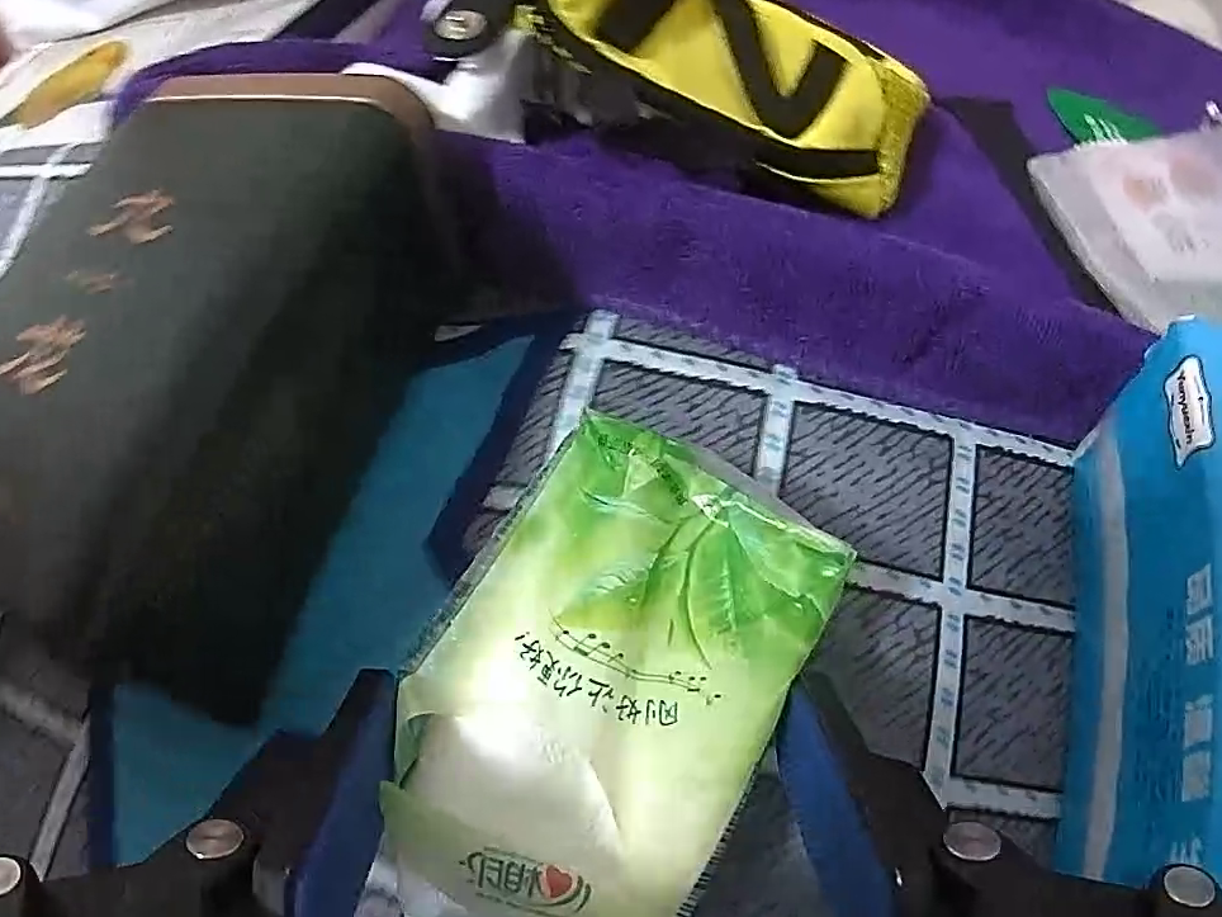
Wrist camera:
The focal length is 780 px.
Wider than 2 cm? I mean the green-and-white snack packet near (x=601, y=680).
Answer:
yes
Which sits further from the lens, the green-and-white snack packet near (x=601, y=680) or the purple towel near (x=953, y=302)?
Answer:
My answer is the purple towel.
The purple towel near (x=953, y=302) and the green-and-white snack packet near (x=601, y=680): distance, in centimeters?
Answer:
Around 9.9 cm, point to point.
